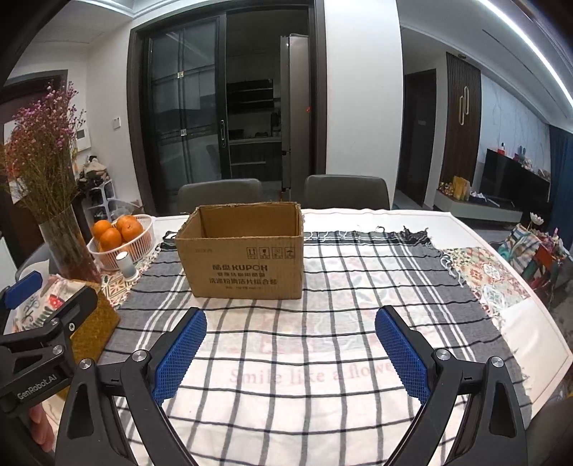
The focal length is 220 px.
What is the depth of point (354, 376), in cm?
28.8
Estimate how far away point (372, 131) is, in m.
1.368
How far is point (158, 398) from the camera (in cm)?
5.4
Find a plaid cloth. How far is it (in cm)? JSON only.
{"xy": [291, 382], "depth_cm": 28.6}
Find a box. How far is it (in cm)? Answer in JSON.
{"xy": [235, 250], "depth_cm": 36.6}
